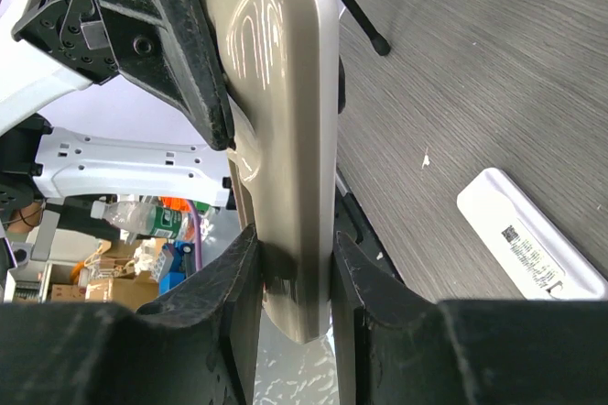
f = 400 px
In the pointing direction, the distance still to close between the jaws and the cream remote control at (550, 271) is 2 inches.
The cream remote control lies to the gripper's right.
